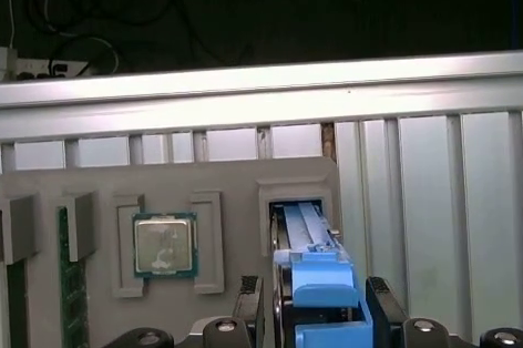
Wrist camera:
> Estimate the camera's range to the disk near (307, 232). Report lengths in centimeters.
17.7 cm
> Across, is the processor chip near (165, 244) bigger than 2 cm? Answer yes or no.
yes
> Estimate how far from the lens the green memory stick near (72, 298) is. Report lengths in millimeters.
244 mm
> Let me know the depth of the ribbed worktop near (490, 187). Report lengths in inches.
10.8 in
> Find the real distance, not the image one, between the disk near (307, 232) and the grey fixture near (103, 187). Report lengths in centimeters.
14.5 cm
